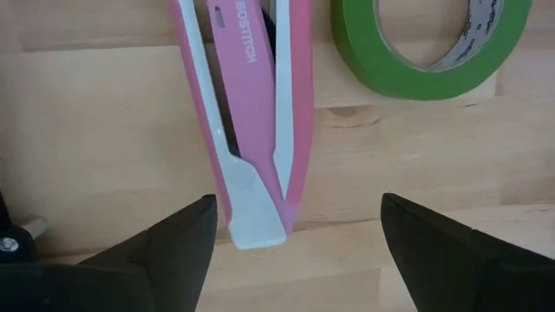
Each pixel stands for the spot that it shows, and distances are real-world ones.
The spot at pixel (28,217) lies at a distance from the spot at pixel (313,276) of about 8.4 in.
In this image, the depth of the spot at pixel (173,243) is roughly 2.7 in.
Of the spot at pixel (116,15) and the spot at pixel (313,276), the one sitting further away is the spot at pixel (313,276).
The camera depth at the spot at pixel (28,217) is 7.5 in.
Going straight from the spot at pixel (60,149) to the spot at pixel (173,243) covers 6.5 in.
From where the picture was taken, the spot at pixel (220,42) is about 5.9 in away.
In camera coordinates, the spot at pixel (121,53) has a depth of 6.8 in.
